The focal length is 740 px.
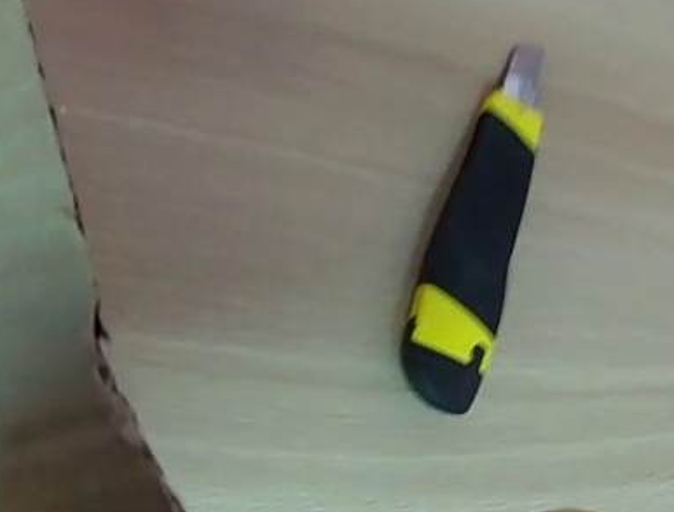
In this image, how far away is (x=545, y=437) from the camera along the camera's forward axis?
32.7cm

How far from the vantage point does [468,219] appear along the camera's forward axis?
12.08 inches

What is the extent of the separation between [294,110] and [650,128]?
0.202 m

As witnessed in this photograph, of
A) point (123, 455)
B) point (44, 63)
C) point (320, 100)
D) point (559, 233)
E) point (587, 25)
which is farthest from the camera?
point (587, 25)

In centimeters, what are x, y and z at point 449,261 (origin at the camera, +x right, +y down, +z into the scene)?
(4.6, 0.2, 30.1)

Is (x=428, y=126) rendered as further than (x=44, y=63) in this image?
Yes

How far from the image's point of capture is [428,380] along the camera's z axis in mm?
291

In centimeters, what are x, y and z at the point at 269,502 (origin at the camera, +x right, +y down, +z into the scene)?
(-2.6, 9.9, 28.2)

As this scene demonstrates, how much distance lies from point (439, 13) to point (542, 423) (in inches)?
7.81

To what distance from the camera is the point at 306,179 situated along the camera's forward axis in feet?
0.990

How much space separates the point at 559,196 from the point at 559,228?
0.051ft

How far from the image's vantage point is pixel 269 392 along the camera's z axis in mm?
287

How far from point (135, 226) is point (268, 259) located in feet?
0.178

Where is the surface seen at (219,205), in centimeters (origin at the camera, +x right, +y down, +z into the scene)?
(-4.6, -2.0, 28.9)

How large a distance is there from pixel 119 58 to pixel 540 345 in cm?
22.4

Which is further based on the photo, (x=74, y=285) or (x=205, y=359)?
(x=205, y=359)

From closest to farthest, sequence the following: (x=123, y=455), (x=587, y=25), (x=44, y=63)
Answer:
(x=123, y=455) → (x=44, y=63) → (x=587, y=25)

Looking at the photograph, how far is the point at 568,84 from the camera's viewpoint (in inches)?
13.94

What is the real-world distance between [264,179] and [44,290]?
203 mm

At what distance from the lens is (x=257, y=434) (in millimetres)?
284

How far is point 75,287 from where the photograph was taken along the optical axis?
0.097 metres

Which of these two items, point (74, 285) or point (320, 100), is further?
point (320, 100)

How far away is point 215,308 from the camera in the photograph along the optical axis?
0.284 metres
